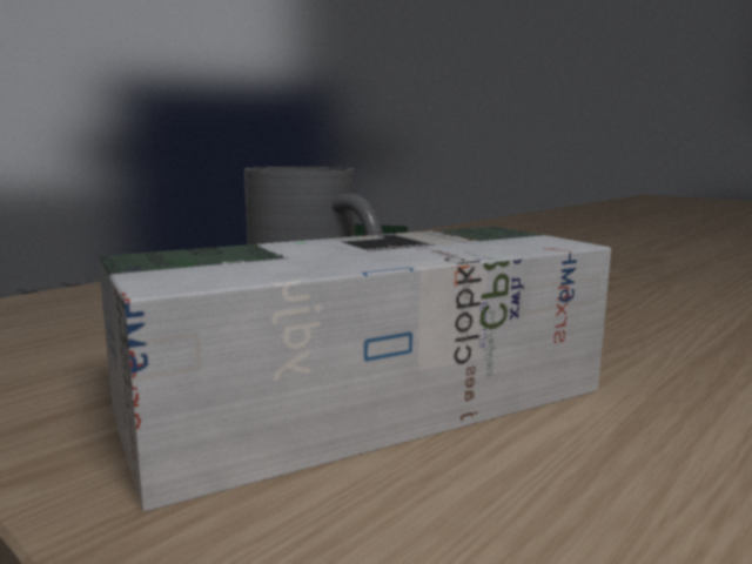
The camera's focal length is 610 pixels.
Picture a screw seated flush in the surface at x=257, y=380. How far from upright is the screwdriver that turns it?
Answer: 90°
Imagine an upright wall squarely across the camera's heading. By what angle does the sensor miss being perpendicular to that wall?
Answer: 77°
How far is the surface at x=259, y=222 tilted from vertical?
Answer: 0°
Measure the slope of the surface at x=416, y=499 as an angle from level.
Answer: 0°
